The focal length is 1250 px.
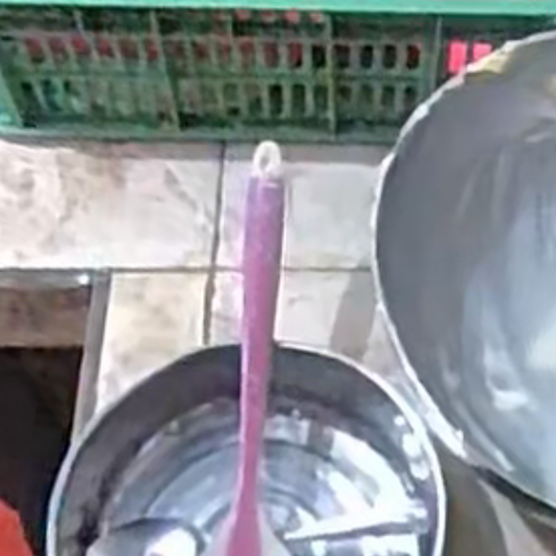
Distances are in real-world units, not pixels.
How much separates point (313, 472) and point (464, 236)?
149 millimetres

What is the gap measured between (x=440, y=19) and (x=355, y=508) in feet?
0.851

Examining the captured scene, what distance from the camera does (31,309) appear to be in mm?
772

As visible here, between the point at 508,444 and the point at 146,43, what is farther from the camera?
the point at 146,43

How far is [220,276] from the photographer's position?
72.9 centimetres

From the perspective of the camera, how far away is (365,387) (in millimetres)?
698

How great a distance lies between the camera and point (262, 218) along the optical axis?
65.4cm

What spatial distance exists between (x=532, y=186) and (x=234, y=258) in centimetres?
18.0

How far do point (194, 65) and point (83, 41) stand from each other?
0.065 m

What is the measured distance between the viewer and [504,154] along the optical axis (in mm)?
690

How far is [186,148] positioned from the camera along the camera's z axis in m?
0.782

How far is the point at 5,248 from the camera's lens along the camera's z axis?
75.2cm

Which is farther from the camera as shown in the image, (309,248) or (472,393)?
(309,248)

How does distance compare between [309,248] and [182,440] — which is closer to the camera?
[182,440]

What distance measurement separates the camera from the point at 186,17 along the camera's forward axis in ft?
2.201

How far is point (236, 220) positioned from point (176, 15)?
0.142 meters

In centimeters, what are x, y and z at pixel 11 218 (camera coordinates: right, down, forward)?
(-15.8, -3.6, 76.3)

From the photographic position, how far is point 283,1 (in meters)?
0.657

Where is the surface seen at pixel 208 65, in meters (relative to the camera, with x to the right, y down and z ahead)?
(-0.041, -0.126, 0.738)

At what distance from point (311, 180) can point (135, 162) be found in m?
0.108

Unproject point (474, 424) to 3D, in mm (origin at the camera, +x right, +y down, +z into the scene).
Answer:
(101, 75, 643)
